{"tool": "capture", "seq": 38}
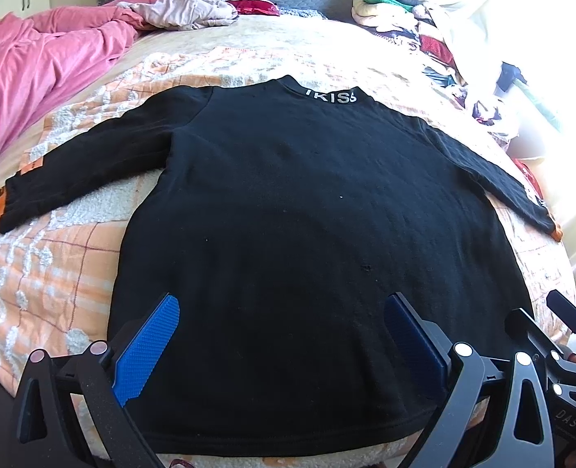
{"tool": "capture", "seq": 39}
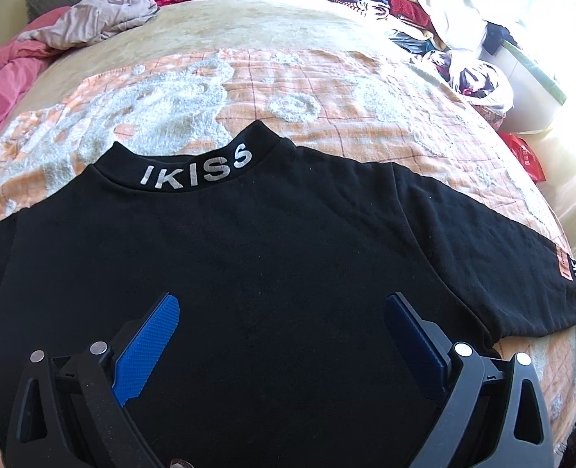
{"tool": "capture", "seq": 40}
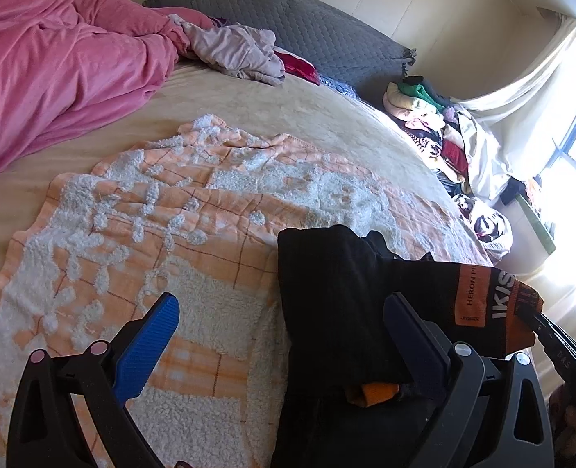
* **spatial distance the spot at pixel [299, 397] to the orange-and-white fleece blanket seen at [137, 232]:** 215 mm.
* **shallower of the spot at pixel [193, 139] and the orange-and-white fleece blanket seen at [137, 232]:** The orange-and-white fleece blanket seen at [137, 232].
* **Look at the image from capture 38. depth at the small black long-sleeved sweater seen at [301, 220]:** 209 mm.
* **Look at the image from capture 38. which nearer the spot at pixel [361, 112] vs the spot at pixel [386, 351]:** The spot at pixel [386, 351].
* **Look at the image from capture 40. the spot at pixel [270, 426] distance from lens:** 159 mm.
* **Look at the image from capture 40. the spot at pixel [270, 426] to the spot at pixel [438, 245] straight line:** 508 mm.
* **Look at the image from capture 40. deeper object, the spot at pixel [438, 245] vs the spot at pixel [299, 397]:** The spot at pixel [438, 245].
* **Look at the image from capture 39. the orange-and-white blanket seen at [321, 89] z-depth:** 297 mm.
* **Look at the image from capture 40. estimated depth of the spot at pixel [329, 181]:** 466 mm.
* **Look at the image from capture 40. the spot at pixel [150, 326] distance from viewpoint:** 81 mm.
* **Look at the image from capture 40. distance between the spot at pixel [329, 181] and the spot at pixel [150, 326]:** 428 mm.
